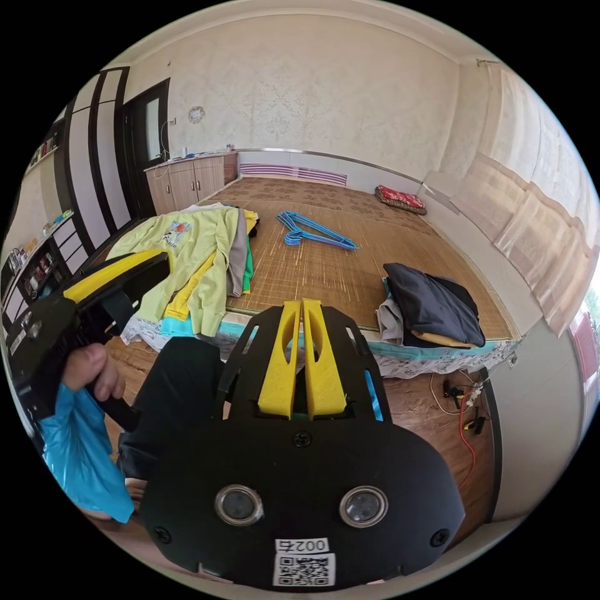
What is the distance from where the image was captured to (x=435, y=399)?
3.090 feet

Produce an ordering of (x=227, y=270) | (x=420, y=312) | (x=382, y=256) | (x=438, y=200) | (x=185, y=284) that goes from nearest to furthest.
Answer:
(x=420, y=312), (x=185, y=284), (x=227, y=270), (x=382, y=256), (x=438, y=200)

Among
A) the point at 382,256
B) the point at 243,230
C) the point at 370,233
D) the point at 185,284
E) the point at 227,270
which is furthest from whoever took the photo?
the point at 370,233

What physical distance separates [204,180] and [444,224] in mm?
2896

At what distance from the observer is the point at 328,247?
0.864 m

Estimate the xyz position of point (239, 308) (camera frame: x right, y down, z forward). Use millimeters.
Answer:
(-200, 17, 539)

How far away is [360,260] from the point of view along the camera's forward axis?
2.715ft

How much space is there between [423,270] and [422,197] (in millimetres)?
1890

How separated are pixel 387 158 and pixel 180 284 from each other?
8.739ft

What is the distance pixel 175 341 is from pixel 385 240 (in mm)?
1244

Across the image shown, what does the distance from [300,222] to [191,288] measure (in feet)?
2.506

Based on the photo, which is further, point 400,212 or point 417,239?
point 400,212

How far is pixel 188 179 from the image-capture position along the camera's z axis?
159.5 cm

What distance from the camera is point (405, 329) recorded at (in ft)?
1.669

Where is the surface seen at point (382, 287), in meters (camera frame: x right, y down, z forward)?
(0.345, -0.068, 0.709)

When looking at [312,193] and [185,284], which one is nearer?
[185,284]

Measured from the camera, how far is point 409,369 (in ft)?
2.211

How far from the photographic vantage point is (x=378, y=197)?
73.65 inches

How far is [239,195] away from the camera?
4.554ft

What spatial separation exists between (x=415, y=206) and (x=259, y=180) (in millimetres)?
1993

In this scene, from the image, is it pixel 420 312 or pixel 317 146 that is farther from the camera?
pixel 317 146

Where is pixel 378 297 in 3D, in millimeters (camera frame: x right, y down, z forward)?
(304, -21, 660)

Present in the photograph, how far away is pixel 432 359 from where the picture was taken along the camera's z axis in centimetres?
59.5
